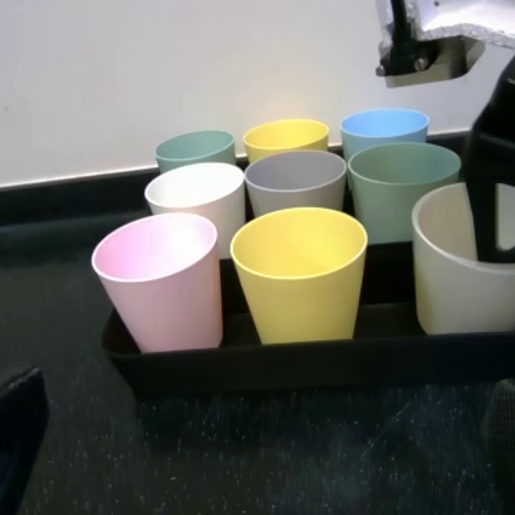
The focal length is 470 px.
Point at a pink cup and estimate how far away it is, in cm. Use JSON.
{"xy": [160, 281], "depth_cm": 24.9}
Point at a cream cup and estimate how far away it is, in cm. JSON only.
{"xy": [478, 275], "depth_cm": 22.7}
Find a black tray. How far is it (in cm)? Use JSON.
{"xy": [324, 366], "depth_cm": 26.9}
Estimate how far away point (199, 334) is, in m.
0.285
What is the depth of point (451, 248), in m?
0.273
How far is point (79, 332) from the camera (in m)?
0.361
